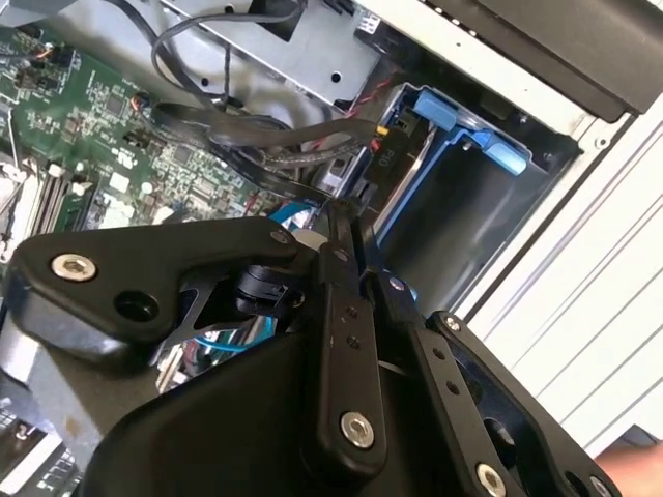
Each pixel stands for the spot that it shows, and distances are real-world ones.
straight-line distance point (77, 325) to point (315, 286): 55 mm
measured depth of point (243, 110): 298 mm
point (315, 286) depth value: 106 mm
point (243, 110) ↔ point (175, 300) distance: 250 mm
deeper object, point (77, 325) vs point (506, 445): Point (506, 445)
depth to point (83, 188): 307 mm
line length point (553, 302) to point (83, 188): 386 mm
